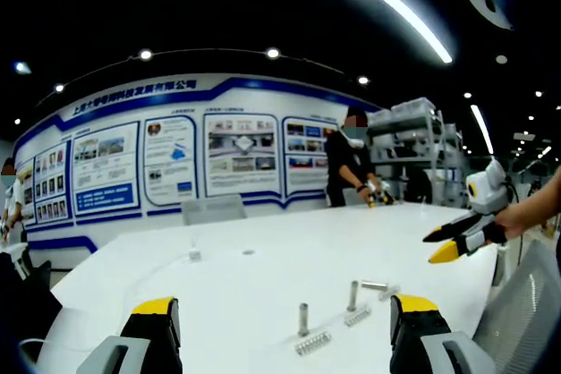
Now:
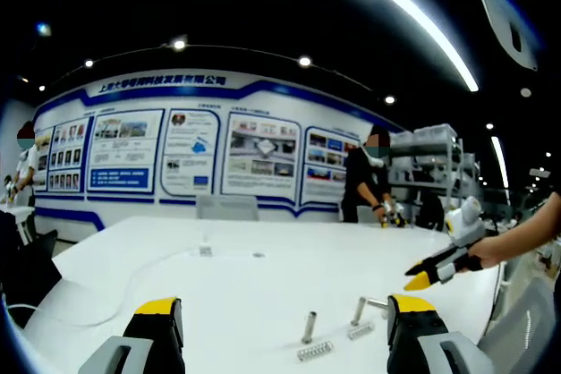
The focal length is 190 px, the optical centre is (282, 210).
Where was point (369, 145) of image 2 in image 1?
[347, 127]
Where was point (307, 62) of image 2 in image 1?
[275, 53]
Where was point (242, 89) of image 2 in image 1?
[213, 90]
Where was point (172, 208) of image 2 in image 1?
[159, 219]
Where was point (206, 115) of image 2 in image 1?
[181, 121]
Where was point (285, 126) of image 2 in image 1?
[261, 120]
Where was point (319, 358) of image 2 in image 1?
[318, 349]
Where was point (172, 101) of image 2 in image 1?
[145, 112]
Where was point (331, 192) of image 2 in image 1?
[315, 179]
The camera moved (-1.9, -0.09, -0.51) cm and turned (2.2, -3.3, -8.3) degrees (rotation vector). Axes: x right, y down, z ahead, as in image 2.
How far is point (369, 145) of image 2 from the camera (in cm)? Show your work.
In image 1: (347, 127)
Lens distortion: too large to triangulate
Depth by eye ≈ 147.0 cm
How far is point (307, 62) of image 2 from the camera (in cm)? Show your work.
In image 1: (275, 53)
Lens distortion: too large to triangulate
Depth by eye ≈ 175.1 cm
